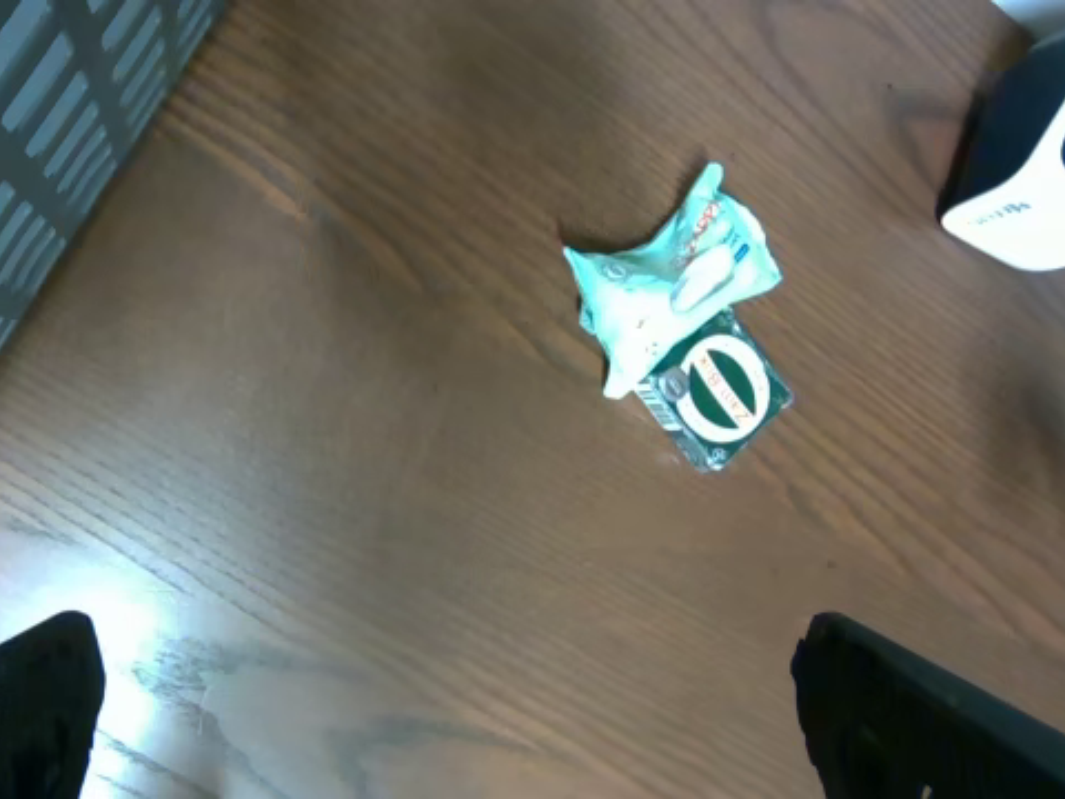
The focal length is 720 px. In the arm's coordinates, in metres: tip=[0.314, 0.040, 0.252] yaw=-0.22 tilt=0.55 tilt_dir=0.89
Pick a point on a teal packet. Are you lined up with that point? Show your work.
Teal packet: at (715, 391)
Where the gripper would land: (296, 486)
Offset right in the image ≈ 0.211 m
Offset up in the image ≈ 0.050 m
Image right, in the arm's axes = (cos(yaw), sin(yaw)) = (cos(-0.22), sin(-0.22)) = (0.976, -0.218)
Image up, in the arm's axes = (-sin(yaw), cos(yaw)) = (0.218, 0.976)
Move = offset right * image right + offset up * image up = 0.211 * (0.976, -0.218) + 0.050 * (0.218, 0.976) = (0.217, 0.003) m
New position = tip + move = (0.314, 0.040) + (0.217, 0.003) = (0.531, 0.043) m
Length of the move = sqrt(0.217^2 + 0.003^2) = 0.217 m
Lined up (within 0.02 m)? 0.217 >= 0.02, so no
